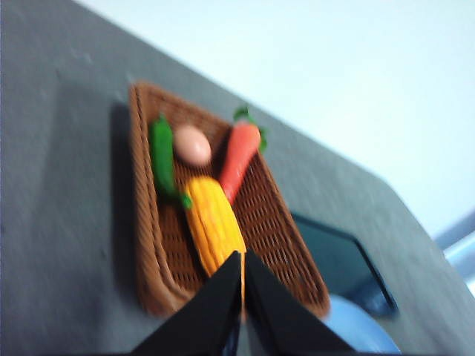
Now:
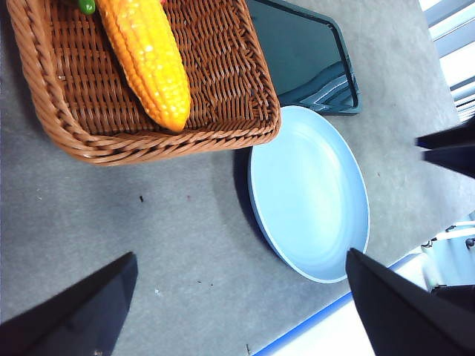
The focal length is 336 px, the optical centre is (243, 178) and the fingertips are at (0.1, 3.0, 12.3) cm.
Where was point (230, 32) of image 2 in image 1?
[278, 231]
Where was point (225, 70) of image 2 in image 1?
[274, 260]
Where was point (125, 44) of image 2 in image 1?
[205, 232]
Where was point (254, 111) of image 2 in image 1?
[304, 293]
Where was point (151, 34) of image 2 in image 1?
[225, 225]
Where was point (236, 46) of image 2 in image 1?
[283, 241]
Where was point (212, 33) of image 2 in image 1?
[263, 232]
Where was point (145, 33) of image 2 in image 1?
[221, 225]
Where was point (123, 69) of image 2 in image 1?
[199, 251]
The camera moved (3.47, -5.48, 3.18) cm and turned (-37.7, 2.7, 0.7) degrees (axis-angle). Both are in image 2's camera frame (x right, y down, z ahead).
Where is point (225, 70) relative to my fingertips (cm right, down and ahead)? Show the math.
Same point in image 1: (274, 260)
Lens distortion: small
Corrected for the turn = (274, 260) rotated by (37.7, -2.7, -0.7) degrees = (259, 28)
Shift in y = 28 - 70 = -42 px
Pixels from centre = 28 - 178 = -150 px
Depth = (focal length · move down - pixels from centre · move ahead) / shift = (336 · (-5.48) - (-150) · 3.18) / (-42) = (-1841.28 - (-477)) / (-42) = -1364.28 / (-42) = 32.5 cm
Right of the camera = (x - centre x) · depth / focal length = (225 - 243) · 32.5 / 336 = -1.7 cm
Down from the camera = (y - centre y) · depth / focal length = (70 - 178) · 32.5 / 336 = -10.4 cm
From the fingertips = (right, down, depth) - fingertips = (-1.7, -10.4, 32.5) - (0.1, 3.0, 12.3) = (-1.8, -13.4, 20.2) cm
Between the fingers? no
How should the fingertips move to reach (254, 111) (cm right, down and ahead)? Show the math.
Same point in image 1: (304, 293)
Lens distortion: small
Corrected for the turn = (304, 293) rotated by (37.7, -2.7, -0.7) degrees = (287, 63)
Shift in y = 63 - 111 = -48 px
Pixels from centre = 63 - 178 = -115 px
Depth = (focal length · move down - pixels from centre · move ahead) / shift = (336 · (-5.48) - (-115) · 3.18) / (-48) = (-1841.28 - (-365.7)) / (-48) = -1475.58 / (-48) = 30.7 cm
Right of the camera = (x - centre x) · depth / focal length = (254 - 243) · 30.7 / 336 = 1.0 cm
Down from the camera = (y - centre y) · depth / focal length = (111 - 178) · 30.7 / 336 = -6.1 cm
From the fingertips = (right, down, depth) - fingertips = (1.0, -6.1, 30.7) - (0.1, 3.0, 12.3) = (0.9, -9.1, 18.4) cm
Between the fingers? no
